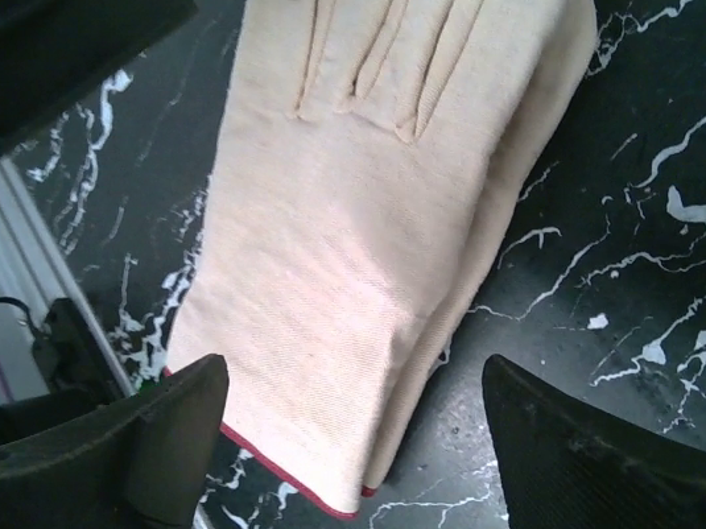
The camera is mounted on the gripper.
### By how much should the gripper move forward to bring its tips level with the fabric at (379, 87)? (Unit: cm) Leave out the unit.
9.8

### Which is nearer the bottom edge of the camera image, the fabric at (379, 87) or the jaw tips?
the jaw tips

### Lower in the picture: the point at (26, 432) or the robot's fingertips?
the point at (26, 432)

